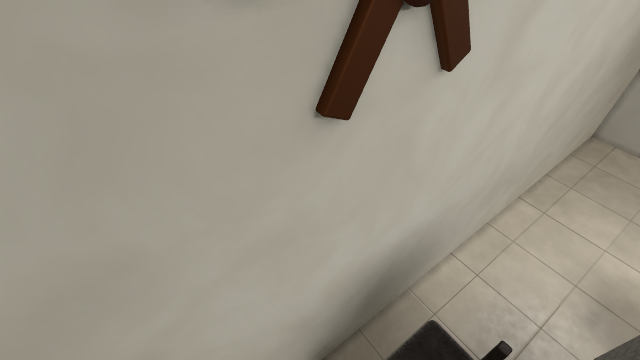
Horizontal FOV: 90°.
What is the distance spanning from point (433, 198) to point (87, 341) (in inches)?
45.81

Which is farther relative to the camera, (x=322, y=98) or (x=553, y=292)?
(x=553, y=292)

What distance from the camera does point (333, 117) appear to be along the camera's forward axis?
2.025 ft

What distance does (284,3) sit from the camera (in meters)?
0.457

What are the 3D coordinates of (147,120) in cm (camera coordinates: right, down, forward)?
(-23.4, -8.1, 43.4)

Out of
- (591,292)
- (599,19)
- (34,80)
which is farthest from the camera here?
(591,292)

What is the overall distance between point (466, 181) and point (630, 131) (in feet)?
7.606

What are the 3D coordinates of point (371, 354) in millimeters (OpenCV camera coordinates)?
(272, 922, 1690)

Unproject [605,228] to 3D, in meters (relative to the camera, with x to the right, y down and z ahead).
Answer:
(1.967, 0.334, 2.204)

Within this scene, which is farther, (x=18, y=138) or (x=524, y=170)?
(x=524, y=170)

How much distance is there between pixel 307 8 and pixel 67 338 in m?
0.694

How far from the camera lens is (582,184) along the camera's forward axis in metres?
2.496

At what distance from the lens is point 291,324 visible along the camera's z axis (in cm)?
115.5

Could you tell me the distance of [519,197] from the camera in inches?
95.31

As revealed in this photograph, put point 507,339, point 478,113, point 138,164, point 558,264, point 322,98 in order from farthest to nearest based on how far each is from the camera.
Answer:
point 558,264 > point 507,339 > point 478,113 > point 322,98 > point 138,164

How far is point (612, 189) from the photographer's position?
96.49 inches

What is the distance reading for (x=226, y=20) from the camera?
42.2 centimetres

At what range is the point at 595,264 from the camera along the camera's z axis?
79.41 inches

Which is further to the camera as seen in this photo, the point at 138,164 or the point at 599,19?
the point at 599,19

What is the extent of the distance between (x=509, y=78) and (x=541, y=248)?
5.042ft

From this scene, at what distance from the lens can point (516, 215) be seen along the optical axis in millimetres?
2303

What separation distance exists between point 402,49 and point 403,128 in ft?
0.763

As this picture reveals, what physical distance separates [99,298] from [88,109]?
1.168 feet
